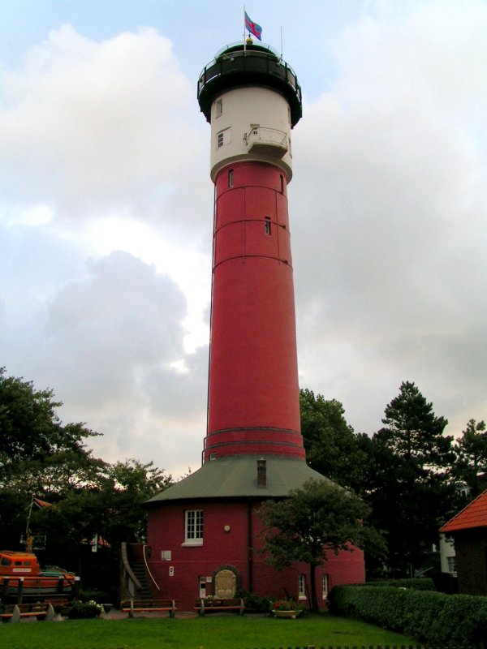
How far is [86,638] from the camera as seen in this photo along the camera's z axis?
685 inches

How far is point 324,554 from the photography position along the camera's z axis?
24094mm

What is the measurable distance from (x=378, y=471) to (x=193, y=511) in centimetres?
1850

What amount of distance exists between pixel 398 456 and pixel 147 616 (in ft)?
81.3

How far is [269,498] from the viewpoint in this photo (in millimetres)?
27203

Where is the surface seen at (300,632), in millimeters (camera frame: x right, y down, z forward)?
(1616, 8696, 18656)

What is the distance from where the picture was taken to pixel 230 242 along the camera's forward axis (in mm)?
33844

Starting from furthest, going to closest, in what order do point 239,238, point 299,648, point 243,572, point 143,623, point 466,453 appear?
point 466,453 → point 239,238 → point 243,572 → point 143,623 → point 299,648

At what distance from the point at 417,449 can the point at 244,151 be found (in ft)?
78.0

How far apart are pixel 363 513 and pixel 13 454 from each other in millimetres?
23384

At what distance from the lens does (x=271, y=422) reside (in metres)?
30.9

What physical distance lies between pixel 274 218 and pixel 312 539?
16753 mm

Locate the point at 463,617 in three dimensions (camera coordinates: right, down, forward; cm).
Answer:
(504, 672, 1512)

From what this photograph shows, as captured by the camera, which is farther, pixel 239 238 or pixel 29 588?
pixel 239 238

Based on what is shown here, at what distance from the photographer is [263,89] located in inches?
1401

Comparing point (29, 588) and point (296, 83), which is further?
point (296, 83)

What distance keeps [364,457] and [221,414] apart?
1501 centimetres

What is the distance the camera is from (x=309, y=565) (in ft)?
86.9

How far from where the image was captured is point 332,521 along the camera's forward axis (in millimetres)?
23484

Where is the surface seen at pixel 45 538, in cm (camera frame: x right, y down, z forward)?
(-1021, 1100, 3400)

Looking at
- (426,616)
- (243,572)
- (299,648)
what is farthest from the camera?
(243,572)

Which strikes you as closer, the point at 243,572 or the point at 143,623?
the point at 143,623

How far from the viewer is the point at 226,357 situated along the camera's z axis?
105 ft
